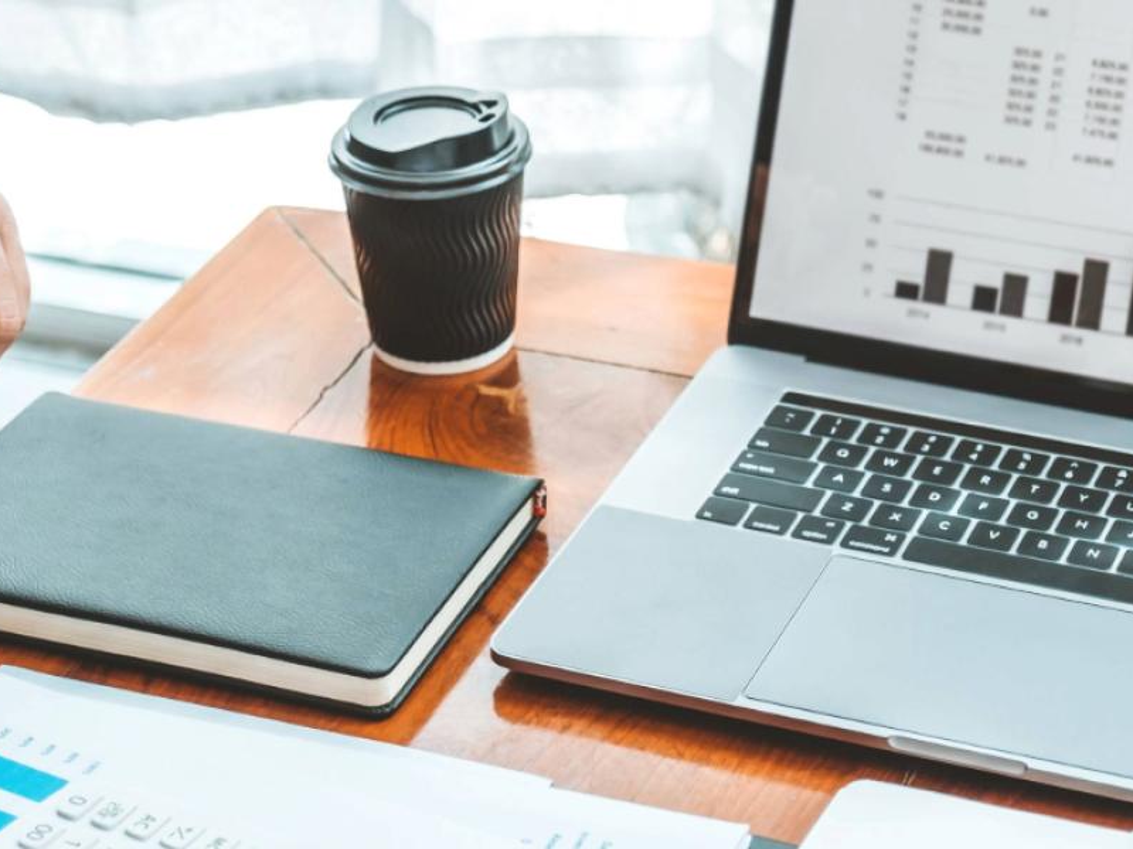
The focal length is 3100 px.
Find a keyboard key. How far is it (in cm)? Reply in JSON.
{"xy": [1030, 572], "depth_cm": 109.6}
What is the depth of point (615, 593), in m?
1.091
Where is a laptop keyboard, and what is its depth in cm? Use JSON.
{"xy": [1101, 525], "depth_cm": 112.4}
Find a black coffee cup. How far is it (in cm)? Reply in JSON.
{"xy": [435, 224], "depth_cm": 123.0}
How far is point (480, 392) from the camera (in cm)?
126.8
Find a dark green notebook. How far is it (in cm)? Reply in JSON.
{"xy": [207, 551], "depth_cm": 109.7}
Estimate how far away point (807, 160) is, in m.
1.223
